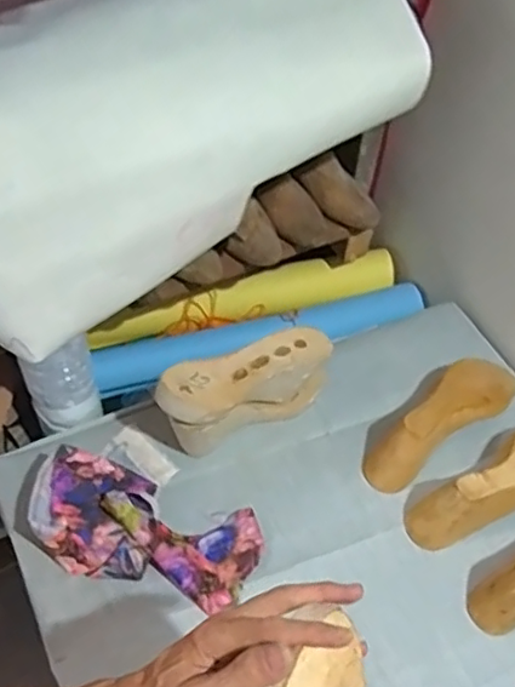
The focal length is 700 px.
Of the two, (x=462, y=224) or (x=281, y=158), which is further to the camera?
(x=462, y=224)

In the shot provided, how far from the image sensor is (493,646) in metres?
0.745

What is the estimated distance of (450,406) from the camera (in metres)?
0.865

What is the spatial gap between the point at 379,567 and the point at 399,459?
128mm

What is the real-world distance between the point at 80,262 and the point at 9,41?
0.700 ft

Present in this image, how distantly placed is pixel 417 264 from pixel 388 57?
1.459 ft

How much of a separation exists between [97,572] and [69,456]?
133 mm

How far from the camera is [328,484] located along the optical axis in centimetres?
85.3

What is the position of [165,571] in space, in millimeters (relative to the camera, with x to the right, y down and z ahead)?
(-101, 250, 736)

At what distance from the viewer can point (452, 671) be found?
28.42 inches

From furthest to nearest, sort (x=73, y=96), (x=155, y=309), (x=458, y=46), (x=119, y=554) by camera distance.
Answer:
1. (x=155, y=309)
2. (x=458, y=46)
3. (x=119, y=554)
4. (x=73, y=96)

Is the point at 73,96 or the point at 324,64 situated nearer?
the point at 73,96

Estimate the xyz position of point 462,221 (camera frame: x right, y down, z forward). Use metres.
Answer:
(0.300, -0.174, 1.076)

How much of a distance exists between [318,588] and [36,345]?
43.3 centimetres

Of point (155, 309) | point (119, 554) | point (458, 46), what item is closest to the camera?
point (119, 554)

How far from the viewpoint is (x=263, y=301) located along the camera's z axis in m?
1.153

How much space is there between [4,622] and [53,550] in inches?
33.26

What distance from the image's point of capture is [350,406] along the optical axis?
3.061 feet

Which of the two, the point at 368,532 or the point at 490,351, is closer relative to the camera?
the point at 368,532

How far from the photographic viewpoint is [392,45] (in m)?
0.784

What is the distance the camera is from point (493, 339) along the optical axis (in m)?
1.040

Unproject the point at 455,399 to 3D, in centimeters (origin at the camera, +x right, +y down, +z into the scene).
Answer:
(24.5, 7.2, 87.6)

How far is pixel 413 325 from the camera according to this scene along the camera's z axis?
104.9 centimetres
